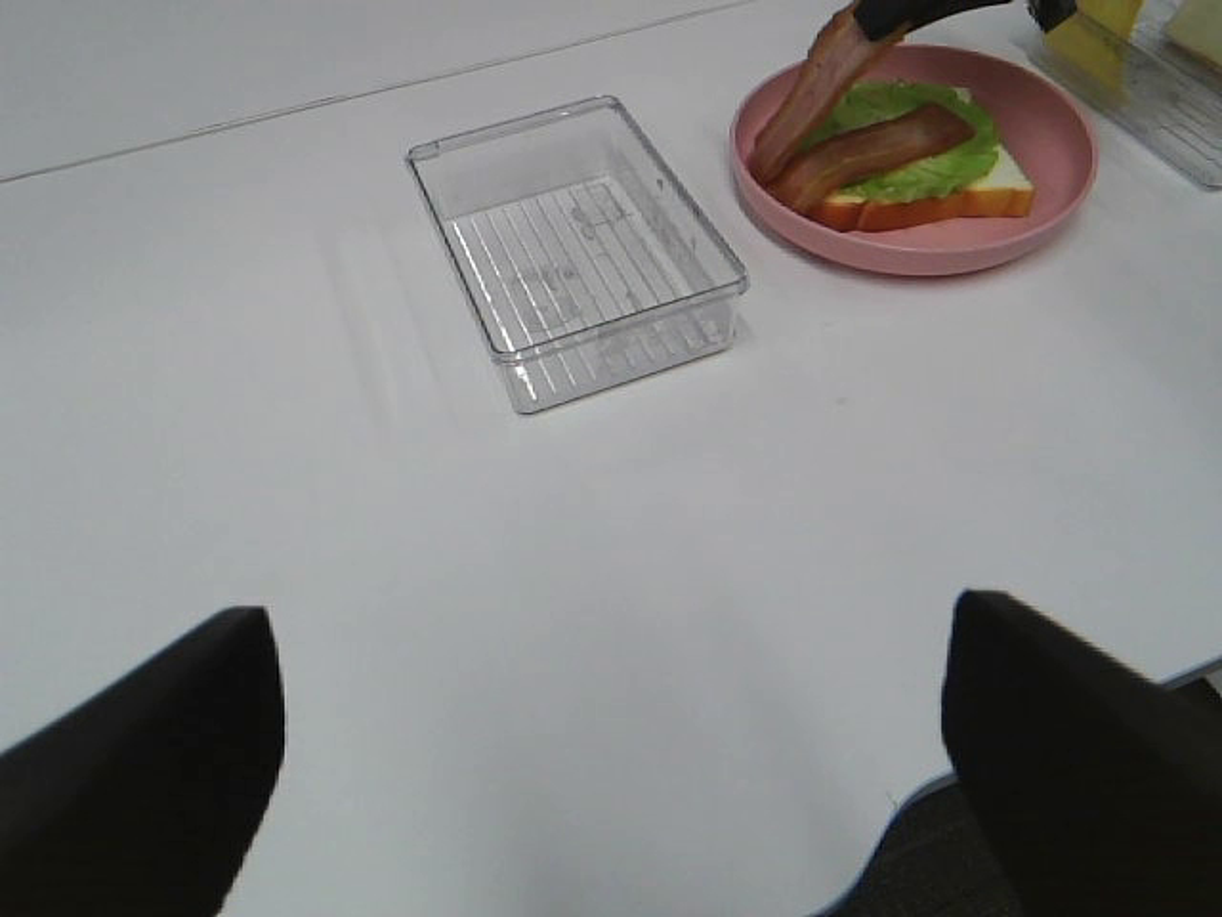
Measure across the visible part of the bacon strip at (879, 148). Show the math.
Real size ≈ 11.9 cm
Edge pixels: (776, 196), (953, 114)
Size in the image = √((953 − 776)² + (196 − 114)²) = 195 px
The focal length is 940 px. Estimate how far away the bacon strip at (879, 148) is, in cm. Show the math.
Depth = focal length × real size / size in the image = 940 × 11.9 / 195 = 57.4 cm
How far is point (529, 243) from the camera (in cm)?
56.6
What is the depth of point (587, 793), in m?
0.353
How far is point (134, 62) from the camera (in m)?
0.736
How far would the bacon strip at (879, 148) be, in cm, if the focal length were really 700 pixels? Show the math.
Depth = focal length × real size / size in the image = 700 × 11.9 / 195 = 42.7 cm
